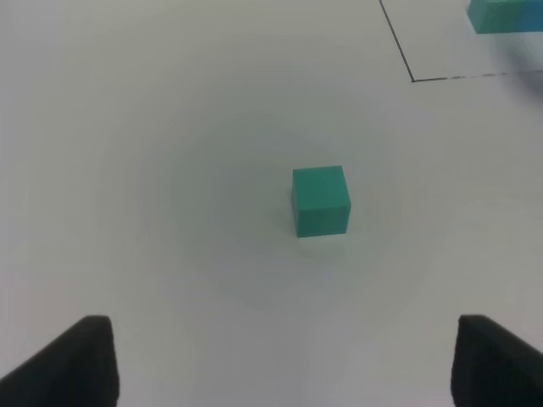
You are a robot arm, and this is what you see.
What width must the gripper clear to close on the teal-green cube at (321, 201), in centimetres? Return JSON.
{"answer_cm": 4.5}

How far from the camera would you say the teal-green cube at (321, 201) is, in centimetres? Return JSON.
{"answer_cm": 39.4}

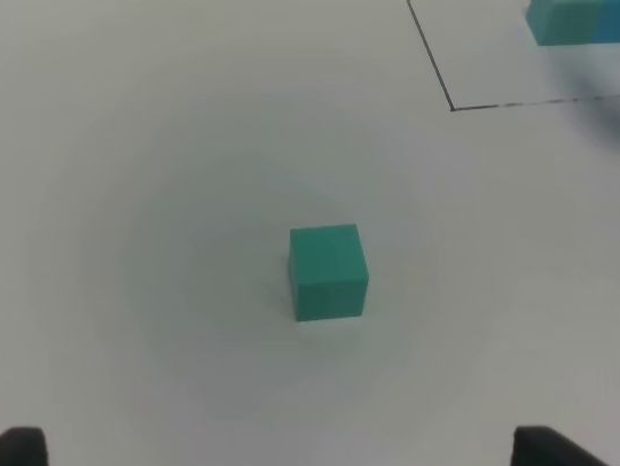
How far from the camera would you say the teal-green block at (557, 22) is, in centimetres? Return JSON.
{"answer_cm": 56.9}

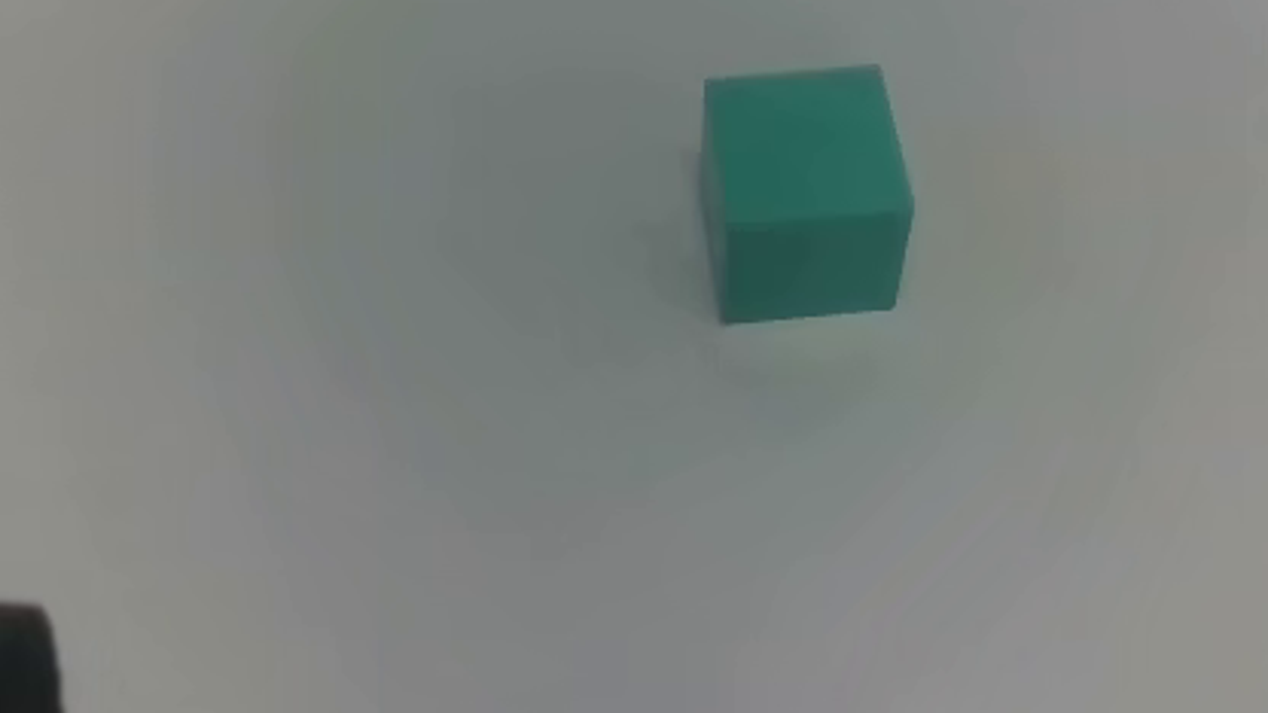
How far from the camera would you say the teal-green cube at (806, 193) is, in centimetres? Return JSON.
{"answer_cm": 39.5}

